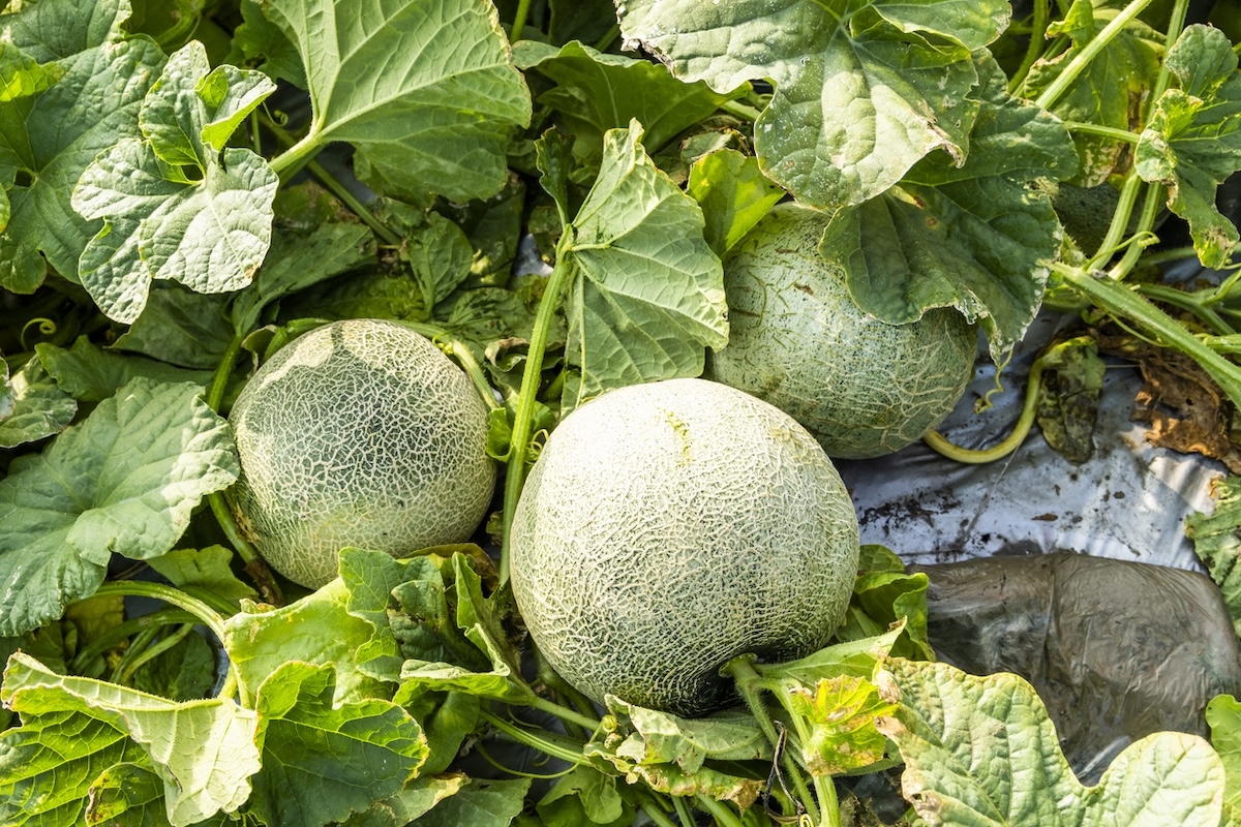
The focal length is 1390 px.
Q1. which one closer to camera, the green leaf at (x=963, y=224) or the ripening melon at (x=678, y=543)?
A1. the ripening melon

Q2. Need the farther of the leaf petiole at (x=186, y=607) and the point at (x=1052, y=398) from the camera.
A2. the point at (x=1052, y=398)

Q3. distance the green leaf at (x=963, y=224) and the ripening melon at (x=678, y=543)
I need it in millimeters. Roughly is fine. Write numbers in words.
A3. two hundred twenty millimetres

